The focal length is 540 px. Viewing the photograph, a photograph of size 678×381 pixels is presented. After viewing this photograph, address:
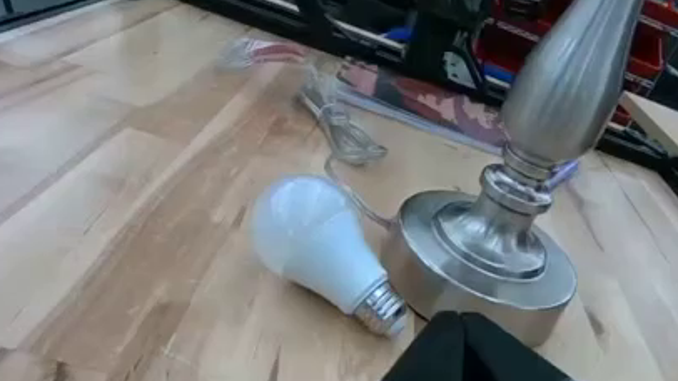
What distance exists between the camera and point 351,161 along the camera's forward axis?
0.462 m

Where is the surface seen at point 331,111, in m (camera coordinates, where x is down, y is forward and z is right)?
(-0.073, 0.516, -0.005)

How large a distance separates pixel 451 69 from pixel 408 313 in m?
0.483

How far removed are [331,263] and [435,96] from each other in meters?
0.435

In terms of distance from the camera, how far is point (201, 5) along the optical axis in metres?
0.718

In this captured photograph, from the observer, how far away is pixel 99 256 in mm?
294

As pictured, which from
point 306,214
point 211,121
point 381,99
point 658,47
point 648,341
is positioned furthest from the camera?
point 658,47

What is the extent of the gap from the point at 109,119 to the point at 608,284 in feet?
1.310

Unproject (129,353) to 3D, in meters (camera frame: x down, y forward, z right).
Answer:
(0.072, 0.245, -0.091)

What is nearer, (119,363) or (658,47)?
(119,363)

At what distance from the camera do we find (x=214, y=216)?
349 millimetres

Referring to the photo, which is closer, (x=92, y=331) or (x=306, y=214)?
(x=92, y=331)

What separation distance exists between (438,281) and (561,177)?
13.25 inches

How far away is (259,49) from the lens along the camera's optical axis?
24.04 inches

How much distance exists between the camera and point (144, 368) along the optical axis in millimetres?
241

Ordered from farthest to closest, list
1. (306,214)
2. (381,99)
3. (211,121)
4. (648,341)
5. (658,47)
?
(658,47), (381,99), (211,121), (648,341), (306,214)

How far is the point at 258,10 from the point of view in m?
0.721

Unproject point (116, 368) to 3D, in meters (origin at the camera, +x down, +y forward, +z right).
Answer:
(0.076, 0.237, -0.094)

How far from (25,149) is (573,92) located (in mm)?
323

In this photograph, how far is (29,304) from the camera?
10.09 inches

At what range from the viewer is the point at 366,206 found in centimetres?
40.7

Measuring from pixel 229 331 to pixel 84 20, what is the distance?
0.419 metres

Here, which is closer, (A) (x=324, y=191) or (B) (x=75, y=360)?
(B) (x=75, y=360)
